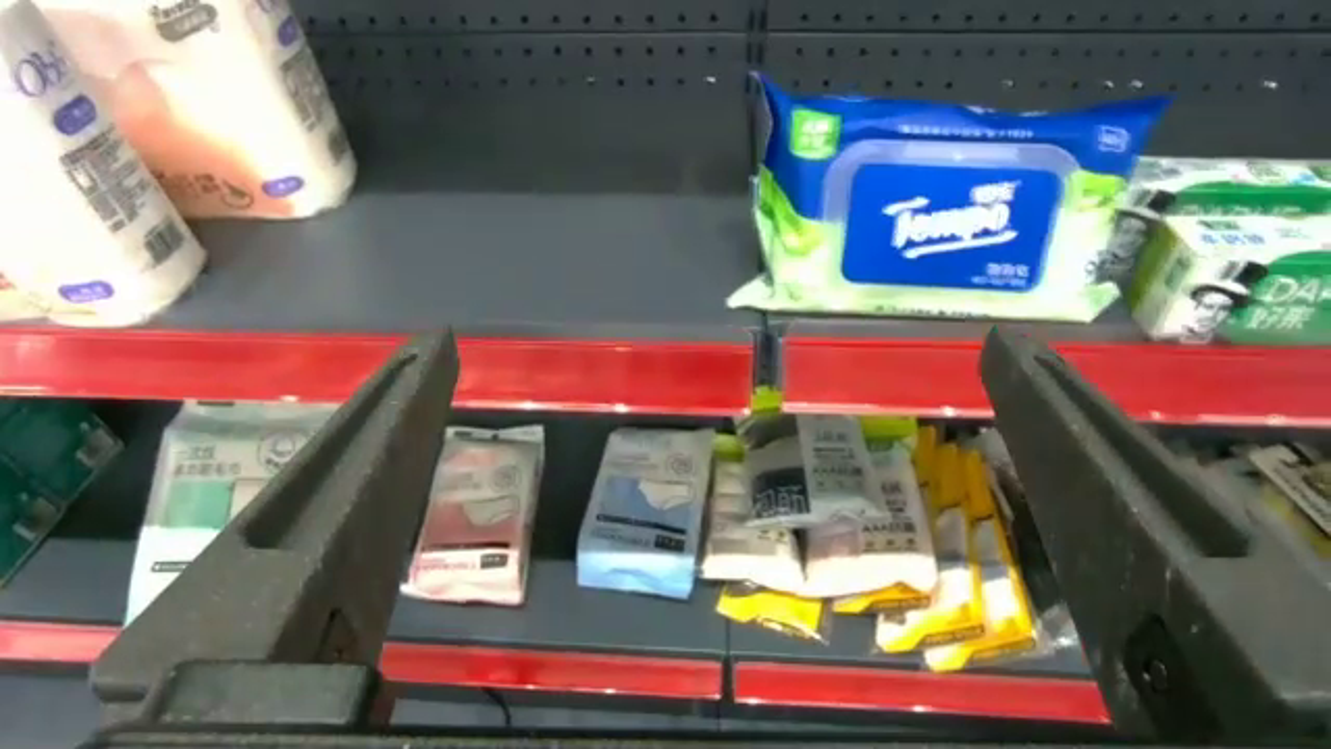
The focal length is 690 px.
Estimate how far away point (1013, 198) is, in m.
0.315
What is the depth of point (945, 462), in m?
0.744
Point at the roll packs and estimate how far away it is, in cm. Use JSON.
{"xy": [179, 125], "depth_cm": 40.9}
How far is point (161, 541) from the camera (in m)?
0.706
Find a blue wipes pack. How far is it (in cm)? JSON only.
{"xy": [947, 198], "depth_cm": 31.8}
